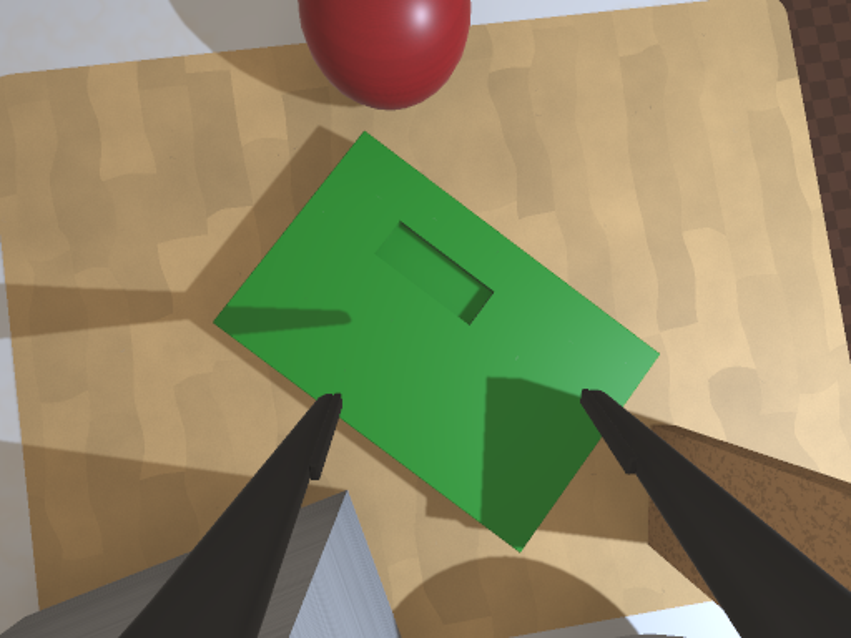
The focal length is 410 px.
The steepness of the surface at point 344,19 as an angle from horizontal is 48 degrees.
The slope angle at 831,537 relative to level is 90 degrees.
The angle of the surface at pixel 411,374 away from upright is 90 degrees.
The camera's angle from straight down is 4 degrees.
